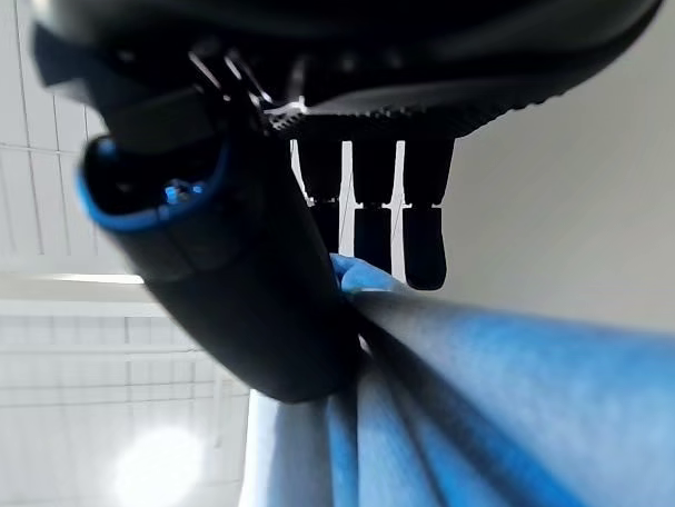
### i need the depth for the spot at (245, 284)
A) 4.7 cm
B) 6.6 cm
B

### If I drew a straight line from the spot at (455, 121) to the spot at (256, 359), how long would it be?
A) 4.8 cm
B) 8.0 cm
B

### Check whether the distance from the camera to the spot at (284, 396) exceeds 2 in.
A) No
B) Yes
B

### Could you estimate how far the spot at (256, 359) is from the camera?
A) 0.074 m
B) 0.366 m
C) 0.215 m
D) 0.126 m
A

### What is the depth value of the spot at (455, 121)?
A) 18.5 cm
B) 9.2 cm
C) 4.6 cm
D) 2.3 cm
B

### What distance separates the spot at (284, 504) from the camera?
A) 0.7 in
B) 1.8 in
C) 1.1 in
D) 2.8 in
D

